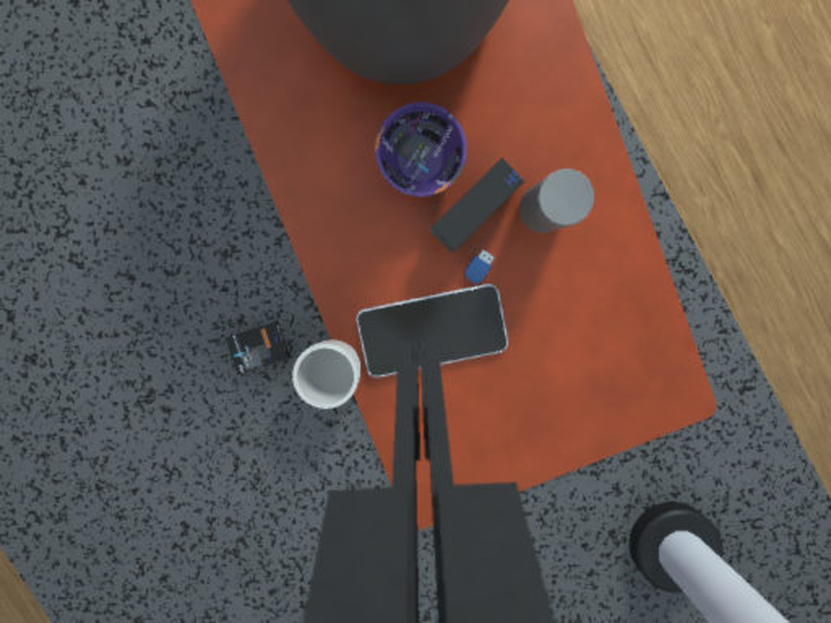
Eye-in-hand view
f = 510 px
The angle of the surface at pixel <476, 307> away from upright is 90 degrees.
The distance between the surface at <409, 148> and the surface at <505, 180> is 10.3 cm.
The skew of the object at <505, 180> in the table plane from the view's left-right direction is 45 degrees.
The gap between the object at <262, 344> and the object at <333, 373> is 1.6 cm.
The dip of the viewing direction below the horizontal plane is 86 degrees.
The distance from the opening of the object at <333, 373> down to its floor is 4.5 cm.
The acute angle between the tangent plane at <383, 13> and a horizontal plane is 89 degrees.
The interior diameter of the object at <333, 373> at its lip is 5.3 cm.
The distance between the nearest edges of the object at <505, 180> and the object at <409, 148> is 1.5 cm.
